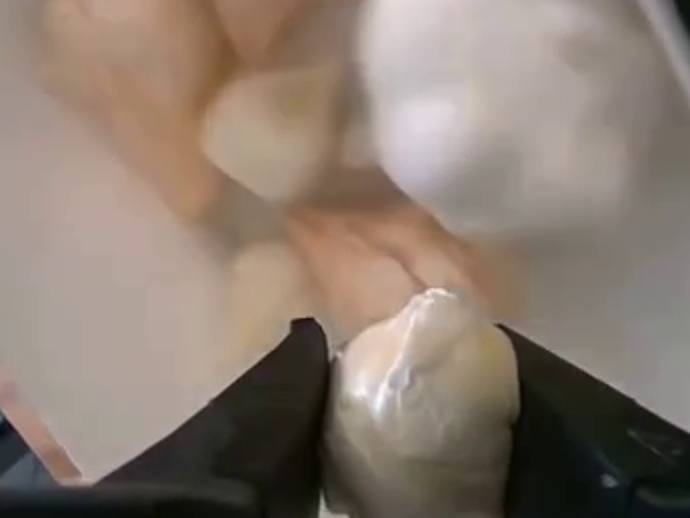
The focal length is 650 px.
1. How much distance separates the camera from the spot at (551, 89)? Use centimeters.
12.5 cm
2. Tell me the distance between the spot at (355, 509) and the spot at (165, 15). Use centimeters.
11.0 cm
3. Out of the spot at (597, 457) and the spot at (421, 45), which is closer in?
the spot at (597, 457)
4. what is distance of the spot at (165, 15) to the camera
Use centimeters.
14.1 cm
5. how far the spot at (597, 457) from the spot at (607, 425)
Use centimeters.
0.7 cm
